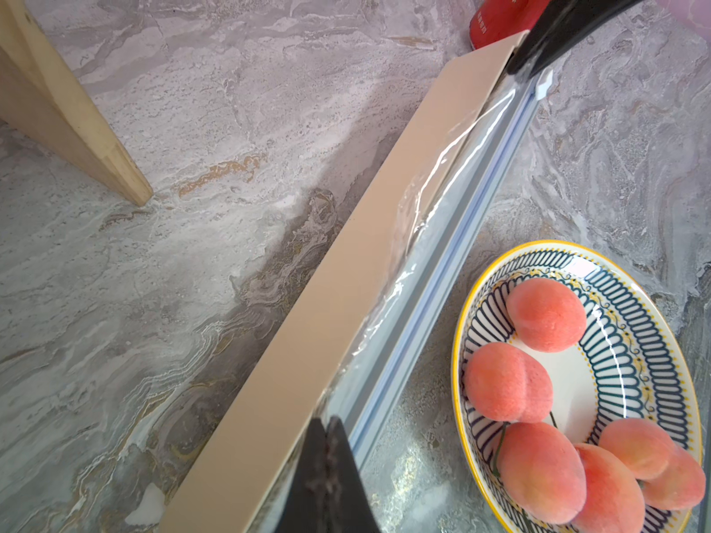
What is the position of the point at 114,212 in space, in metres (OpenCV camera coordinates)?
(-0.164, -0.035, 0.188)

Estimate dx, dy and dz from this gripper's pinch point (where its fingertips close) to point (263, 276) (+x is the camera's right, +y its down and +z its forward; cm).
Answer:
(-5.7, -4.2, 11.5)

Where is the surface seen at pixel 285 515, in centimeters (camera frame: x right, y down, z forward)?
(-1.5, 4.7, 6.0)

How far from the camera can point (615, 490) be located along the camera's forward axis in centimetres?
20.1

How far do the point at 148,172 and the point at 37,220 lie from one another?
72mm

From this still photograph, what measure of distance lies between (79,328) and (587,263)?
1.223 ft

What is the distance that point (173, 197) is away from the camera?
0.661 ft

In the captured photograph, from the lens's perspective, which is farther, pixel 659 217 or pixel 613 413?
pixel 659 217

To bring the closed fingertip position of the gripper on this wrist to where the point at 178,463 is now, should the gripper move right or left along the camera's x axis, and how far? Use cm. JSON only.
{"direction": "left", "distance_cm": 9.8}

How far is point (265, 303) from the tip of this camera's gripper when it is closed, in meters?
0.13

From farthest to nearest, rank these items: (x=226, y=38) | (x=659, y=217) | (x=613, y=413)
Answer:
1. (x=659, y=217)
2. (x=613, y=413)
3. (x=226, y=38)

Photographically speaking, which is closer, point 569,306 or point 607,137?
point 569,306

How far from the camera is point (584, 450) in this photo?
22.3cm

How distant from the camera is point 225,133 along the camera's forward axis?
22.3 centimetres

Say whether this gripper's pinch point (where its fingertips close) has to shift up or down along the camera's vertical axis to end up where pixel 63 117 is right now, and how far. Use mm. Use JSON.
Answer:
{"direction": "up", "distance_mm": 106}

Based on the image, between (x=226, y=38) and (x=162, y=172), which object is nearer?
(x=162, y=172)

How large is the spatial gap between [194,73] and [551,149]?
344 mm

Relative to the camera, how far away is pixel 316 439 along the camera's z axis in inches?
3.24

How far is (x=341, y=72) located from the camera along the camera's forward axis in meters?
0.27

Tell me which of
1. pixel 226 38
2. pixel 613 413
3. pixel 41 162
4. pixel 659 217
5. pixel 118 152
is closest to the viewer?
pixel 118 152

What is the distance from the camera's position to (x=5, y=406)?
0.15 metres

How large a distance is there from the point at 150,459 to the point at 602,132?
0.50m

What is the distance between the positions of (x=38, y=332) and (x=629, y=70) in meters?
0.63

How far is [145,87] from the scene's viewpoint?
8.32 inches

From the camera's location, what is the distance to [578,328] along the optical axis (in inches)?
8.54

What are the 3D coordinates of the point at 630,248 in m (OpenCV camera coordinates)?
(0.273, -0.018, 0.329)

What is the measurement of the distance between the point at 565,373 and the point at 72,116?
1.153 ft
